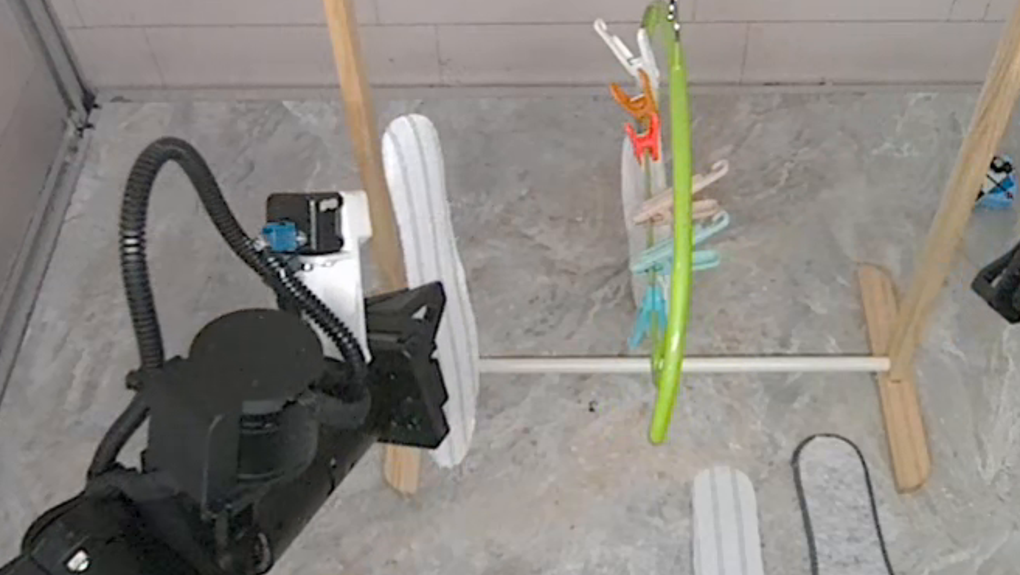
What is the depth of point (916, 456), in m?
0.95
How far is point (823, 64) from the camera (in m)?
1.25
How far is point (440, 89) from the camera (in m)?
1.26
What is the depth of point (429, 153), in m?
0.66
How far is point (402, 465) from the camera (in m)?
0.94
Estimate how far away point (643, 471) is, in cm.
94.7
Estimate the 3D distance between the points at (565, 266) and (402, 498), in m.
0.26
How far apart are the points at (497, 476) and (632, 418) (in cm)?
12.5
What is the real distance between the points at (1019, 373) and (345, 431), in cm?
67.7
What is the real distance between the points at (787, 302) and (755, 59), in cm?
30.4
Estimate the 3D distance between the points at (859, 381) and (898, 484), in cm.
9.9
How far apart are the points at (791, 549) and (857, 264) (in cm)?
29.6
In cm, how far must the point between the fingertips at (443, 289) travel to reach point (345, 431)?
13.8
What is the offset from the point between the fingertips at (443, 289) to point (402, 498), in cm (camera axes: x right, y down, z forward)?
-6.1, 19.1, 24.3
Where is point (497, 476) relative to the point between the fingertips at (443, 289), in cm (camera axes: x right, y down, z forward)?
1.5, 17.8, 26.1
